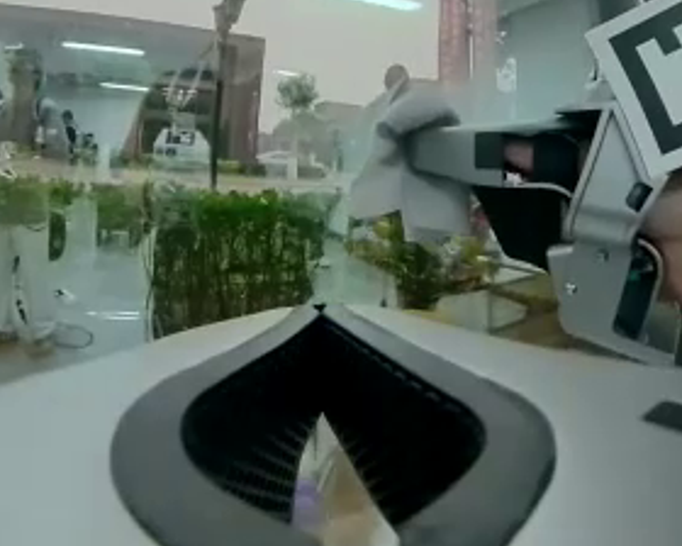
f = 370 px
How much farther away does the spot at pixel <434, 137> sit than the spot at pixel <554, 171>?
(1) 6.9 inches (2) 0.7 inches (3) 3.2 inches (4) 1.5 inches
(4) 1.5 inches
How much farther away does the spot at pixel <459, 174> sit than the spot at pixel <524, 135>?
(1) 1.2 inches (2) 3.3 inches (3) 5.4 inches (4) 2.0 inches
(1) 1.2 inches
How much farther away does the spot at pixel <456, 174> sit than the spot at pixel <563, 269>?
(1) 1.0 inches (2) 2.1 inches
(1) 1.0 inches
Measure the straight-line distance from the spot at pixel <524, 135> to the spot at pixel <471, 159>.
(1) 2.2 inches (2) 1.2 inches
(2) 1.2 inches
